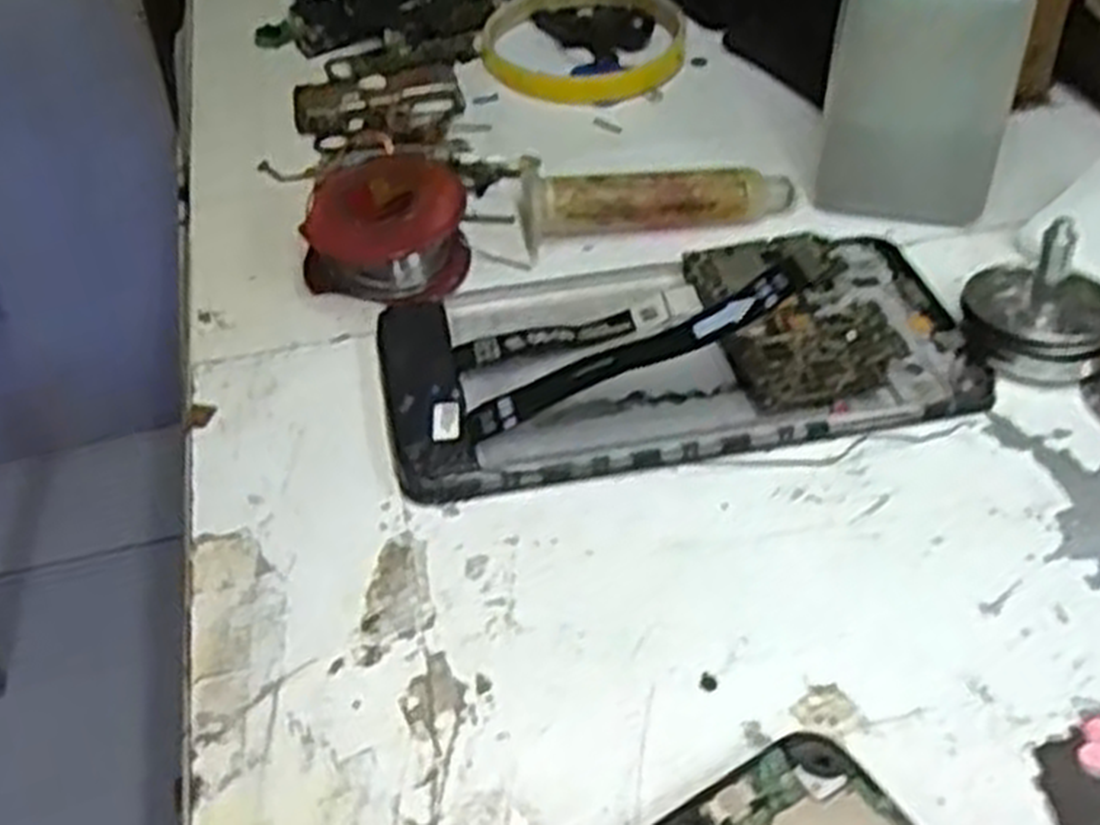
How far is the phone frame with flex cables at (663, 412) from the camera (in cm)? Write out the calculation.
Opposite edges: (386, 413), (952, 315)
Actual size ≈ 15.4 cm
Apparent size = √((952 - 386)² + (413 - 315)²) = 574 px
Focal length ≈ 1140 px
Distance from the camera = focal length · actual size / apparent size = 1140 · 15.4 / 574 = 30.6 cm
